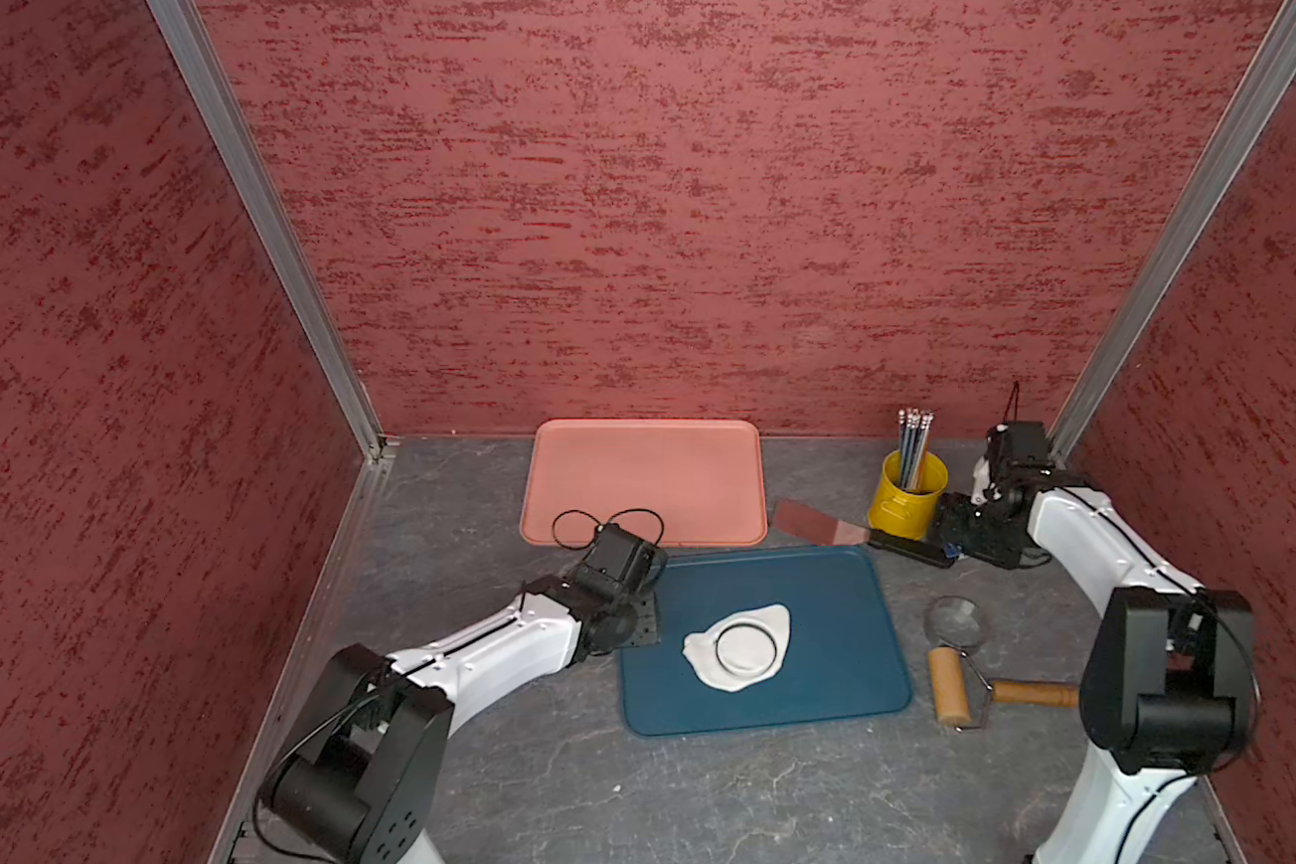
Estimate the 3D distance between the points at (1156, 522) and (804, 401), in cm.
54.5
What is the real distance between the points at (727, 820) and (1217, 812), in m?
0.621
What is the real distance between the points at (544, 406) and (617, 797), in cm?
65.3
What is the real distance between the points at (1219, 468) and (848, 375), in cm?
51.5
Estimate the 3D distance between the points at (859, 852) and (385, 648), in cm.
66.0
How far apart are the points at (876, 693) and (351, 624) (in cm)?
72.9
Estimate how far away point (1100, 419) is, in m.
1.168
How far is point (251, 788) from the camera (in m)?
0.907
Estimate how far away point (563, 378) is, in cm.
117.4
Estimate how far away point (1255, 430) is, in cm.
85.1
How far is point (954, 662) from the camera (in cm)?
94.5
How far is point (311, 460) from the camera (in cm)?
109.0
